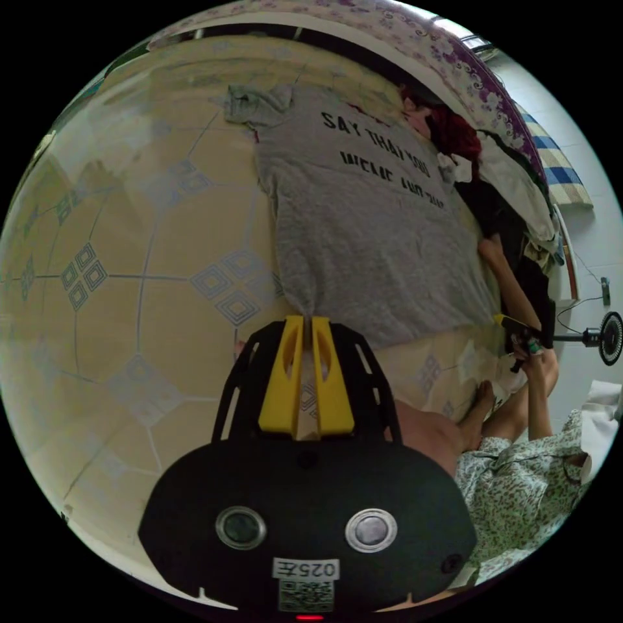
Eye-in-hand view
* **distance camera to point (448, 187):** 39.7 cm.
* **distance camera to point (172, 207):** 13.4 cm.
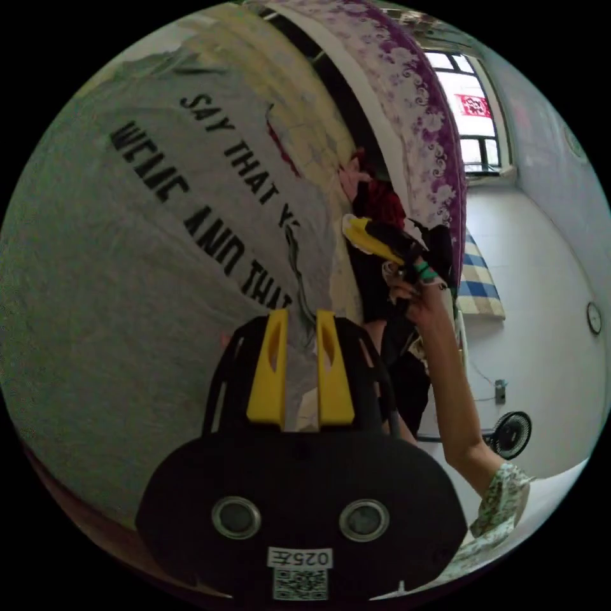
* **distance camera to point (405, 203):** 68.3 cm.
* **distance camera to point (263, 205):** 22.3 cm.
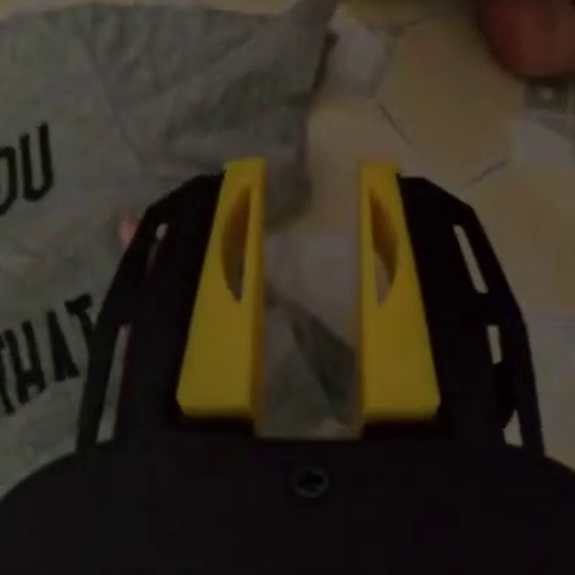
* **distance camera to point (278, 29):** 26.8 cm.
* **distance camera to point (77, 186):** 26.0 cm.
